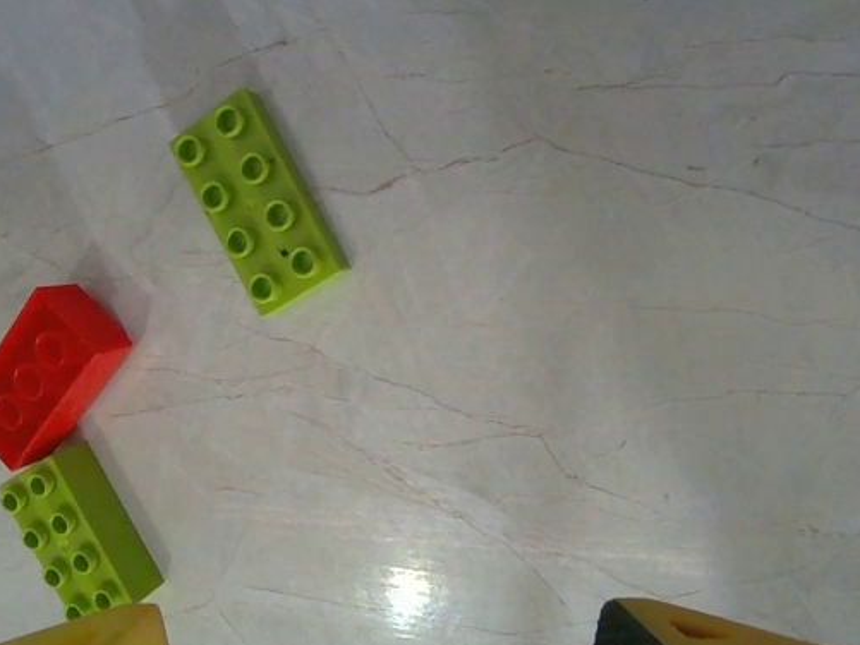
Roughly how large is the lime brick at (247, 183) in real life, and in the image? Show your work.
True size ≈ 6.1 cm
Edge pixels: (209, 113), (305, 291)
Size in the image = sqrt((305 - 209)^2 + (291 - 113)^2) = 202 px
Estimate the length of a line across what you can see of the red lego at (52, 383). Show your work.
True size ≈ 3.6 cm
Edge pixels: (0, 344), (87, 409)
Size in the image = sqrt((87 - 0)^2 + (409 - 344)^2) = 109 px
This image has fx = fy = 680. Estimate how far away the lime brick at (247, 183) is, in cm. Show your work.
Depth = focal length * true size / size in the image = 680 * 6.1 / 202 = 20.5 cm
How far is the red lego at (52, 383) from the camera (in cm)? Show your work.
Depth = focal length * true size / size in the image = 680 * 3.6 / 109 = 22.5 cm
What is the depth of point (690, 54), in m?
0.173
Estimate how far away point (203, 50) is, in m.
0.213
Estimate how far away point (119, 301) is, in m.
0.242
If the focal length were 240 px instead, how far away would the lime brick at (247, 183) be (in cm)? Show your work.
Depth = focal length * true size / size in the image = 240 * 6.1 / 202 = 7.2 cm
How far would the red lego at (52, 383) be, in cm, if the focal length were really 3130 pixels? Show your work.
Depth = focal length * true size / size in the image = 3130 * 3.6 / 109 = 103.4 cm
